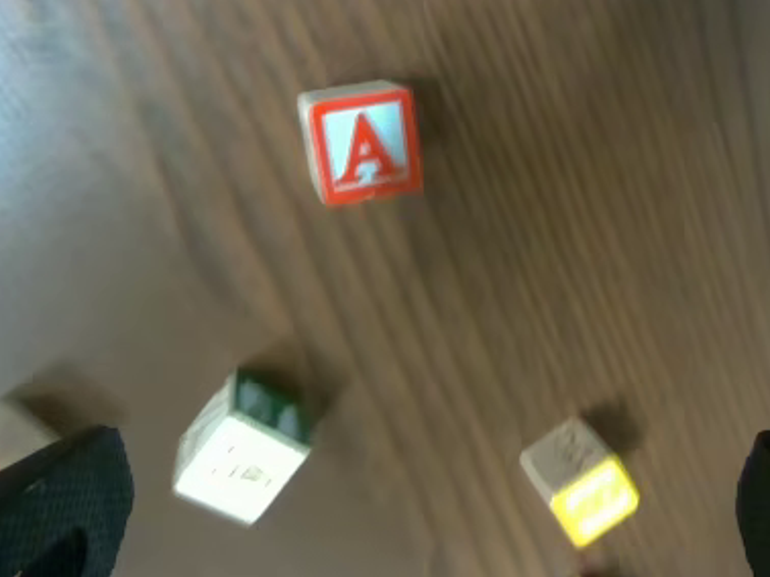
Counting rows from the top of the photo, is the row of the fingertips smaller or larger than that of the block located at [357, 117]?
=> The row number is larger for the fingertips.
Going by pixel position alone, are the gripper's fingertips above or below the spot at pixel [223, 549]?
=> The gripper's fingertips appear above the spot at pixel [223, 549] in the camera image.
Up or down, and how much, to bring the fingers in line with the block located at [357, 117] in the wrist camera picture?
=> The vertical component of the block located at [357, 117]'s offset from the gripper axis, in the wrist image, is 1.8 cm up.
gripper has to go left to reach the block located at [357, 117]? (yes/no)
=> Yes
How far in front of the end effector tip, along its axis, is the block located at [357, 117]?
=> The remaining forward travel before the fingers are even with the block located at [357, 117] is 11.1 cm.
